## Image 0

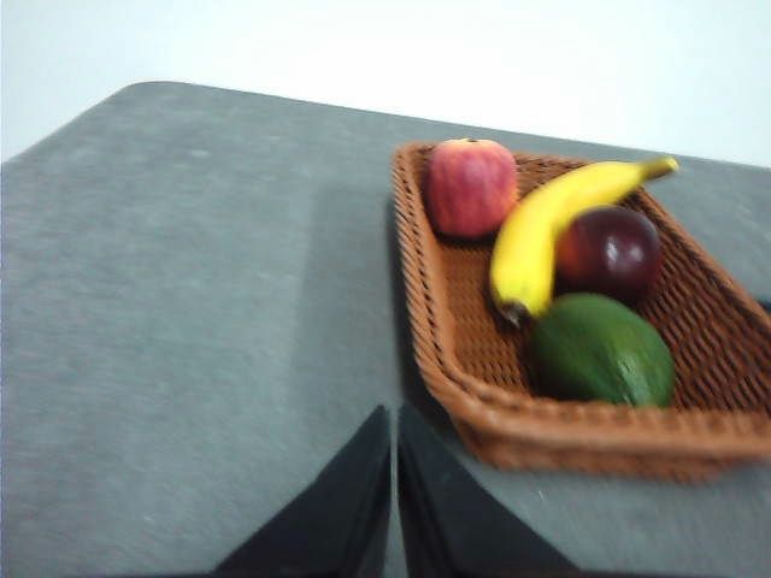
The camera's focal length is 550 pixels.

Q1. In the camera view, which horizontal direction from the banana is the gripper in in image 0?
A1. left

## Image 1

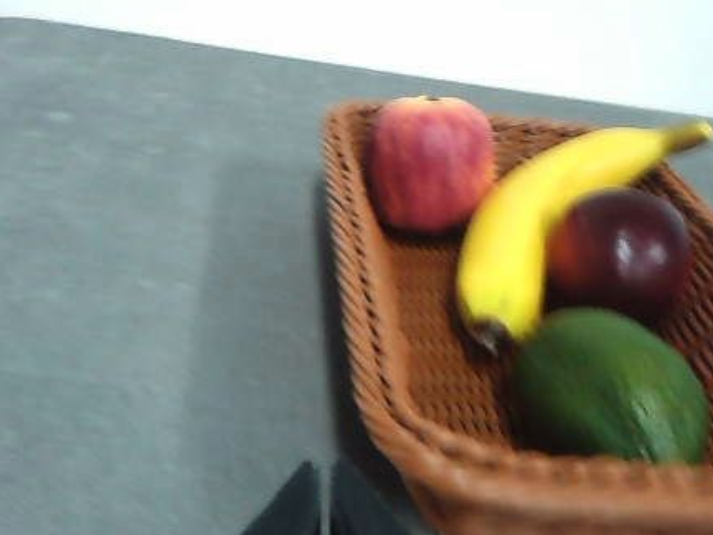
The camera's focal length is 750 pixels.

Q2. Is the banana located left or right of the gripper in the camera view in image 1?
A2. right

